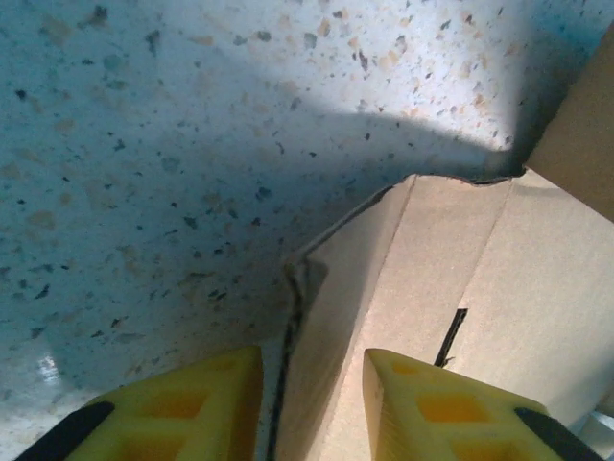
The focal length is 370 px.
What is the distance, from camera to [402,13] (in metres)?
0.082

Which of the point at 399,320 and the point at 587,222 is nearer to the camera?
the point at 399,320

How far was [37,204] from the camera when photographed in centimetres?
6.3

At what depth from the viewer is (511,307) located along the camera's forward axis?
16.9 centimetres

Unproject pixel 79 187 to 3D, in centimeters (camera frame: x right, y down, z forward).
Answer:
(-4.0, -0.7, 6.5)

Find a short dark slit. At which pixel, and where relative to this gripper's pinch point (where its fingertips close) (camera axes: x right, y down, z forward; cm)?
(451, 336), offset (5.7, 0.9, 5.8)

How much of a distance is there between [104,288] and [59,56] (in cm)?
4.2

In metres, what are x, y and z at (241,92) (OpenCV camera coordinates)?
(-0.013, -0.026, 0.072)

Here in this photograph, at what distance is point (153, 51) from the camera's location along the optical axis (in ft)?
0.204

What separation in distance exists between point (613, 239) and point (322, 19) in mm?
204

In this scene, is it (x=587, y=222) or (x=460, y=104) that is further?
(x=587, y=222)

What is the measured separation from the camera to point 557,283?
184 millimetres

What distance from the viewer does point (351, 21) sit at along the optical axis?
77mm

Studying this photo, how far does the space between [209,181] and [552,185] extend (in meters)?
0.127

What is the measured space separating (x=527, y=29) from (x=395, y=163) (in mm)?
54

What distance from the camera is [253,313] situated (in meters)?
0.096

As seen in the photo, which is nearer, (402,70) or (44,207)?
(44,207)

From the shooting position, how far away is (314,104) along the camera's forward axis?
0.081 metres
